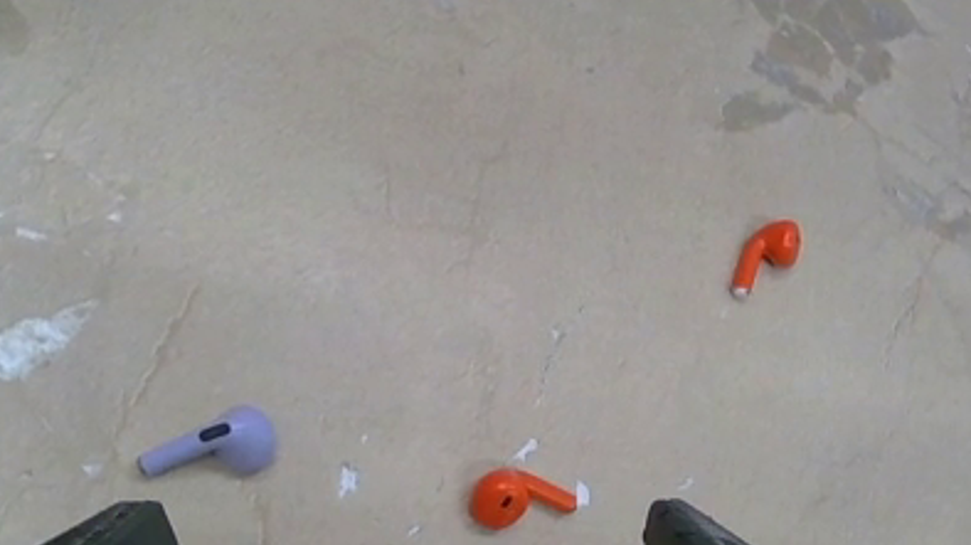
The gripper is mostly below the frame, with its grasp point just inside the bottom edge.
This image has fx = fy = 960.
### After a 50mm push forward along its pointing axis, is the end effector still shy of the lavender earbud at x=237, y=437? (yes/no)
yes

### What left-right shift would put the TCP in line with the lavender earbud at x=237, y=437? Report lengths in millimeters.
left: 43

